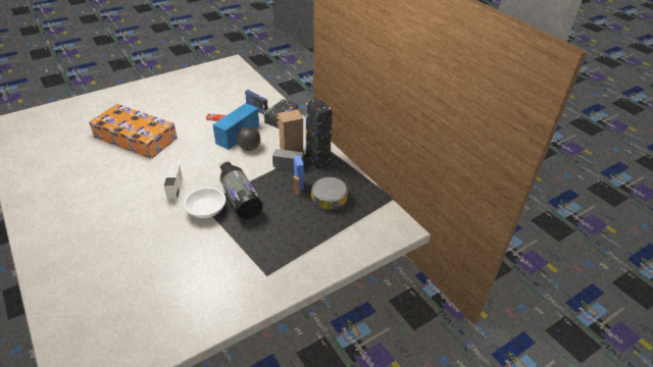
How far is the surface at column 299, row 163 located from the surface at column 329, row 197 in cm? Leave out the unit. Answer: 10.6
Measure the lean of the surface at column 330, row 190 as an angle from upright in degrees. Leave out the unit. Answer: 90
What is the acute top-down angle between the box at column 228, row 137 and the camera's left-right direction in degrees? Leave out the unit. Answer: 56
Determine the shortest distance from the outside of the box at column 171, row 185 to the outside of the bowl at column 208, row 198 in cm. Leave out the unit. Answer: 3.5
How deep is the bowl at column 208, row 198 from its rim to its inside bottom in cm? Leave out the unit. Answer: 2.1
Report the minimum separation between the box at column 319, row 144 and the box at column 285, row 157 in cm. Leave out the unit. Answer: 1.9
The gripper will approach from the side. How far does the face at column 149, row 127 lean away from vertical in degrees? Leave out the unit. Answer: 90
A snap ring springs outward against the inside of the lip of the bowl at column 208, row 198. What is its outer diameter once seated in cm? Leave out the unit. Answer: 8.6
